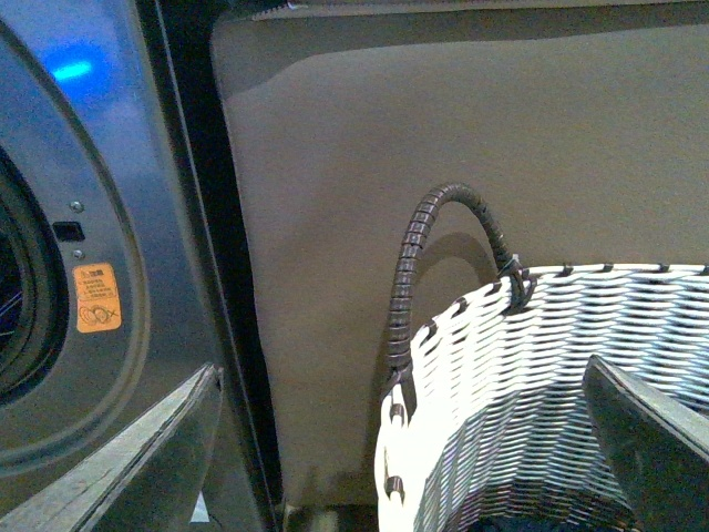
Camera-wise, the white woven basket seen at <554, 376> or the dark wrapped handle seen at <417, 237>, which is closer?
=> The dark wrapped handle
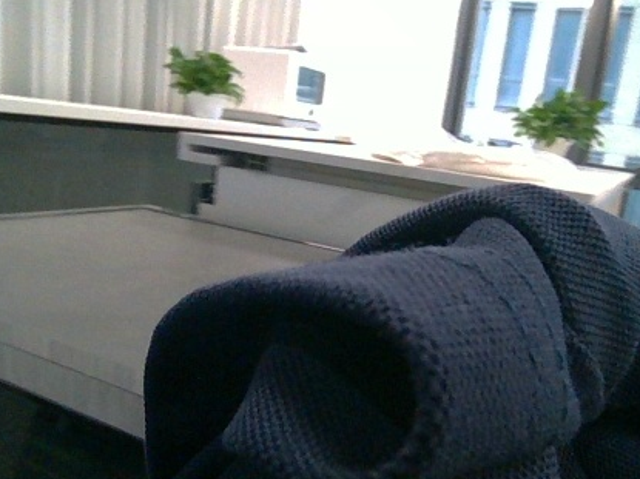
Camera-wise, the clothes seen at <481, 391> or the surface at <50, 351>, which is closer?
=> The clothes seen at <481, 391>
